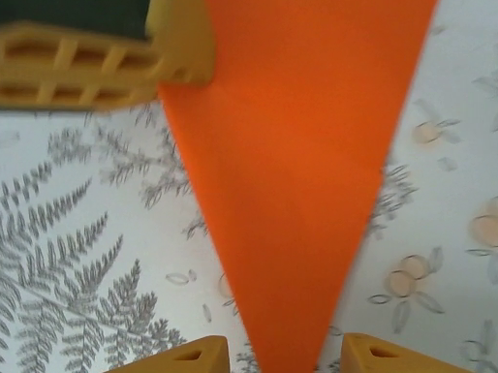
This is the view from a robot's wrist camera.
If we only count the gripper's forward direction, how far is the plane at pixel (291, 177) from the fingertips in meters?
Around 0.066 m.
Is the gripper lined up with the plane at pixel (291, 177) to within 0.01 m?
Nope.
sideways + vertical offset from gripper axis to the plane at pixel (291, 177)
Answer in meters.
Right 0.002 m, up 0.021 m.
